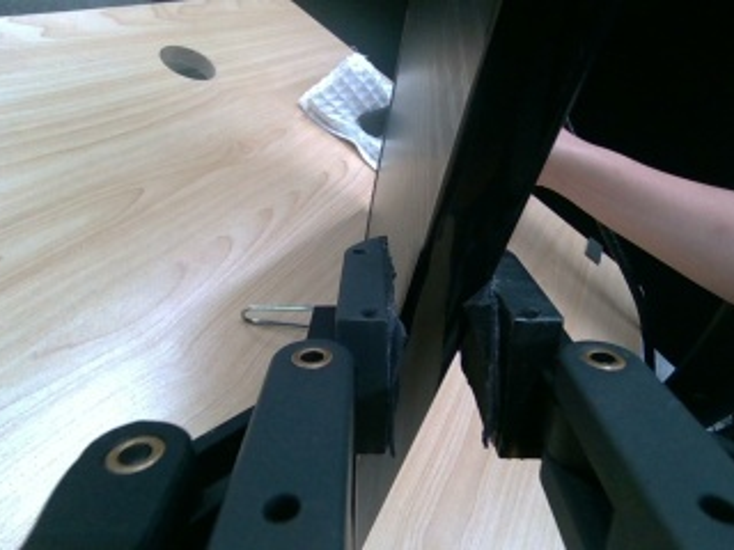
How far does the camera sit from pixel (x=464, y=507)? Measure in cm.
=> 30.0
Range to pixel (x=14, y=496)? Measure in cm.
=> 20.7
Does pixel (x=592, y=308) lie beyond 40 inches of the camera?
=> No
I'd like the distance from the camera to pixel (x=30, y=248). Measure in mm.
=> 276
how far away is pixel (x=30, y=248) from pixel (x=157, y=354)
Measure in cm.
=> 9.2
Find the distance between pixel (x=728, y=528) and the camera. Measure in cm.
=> 4.6
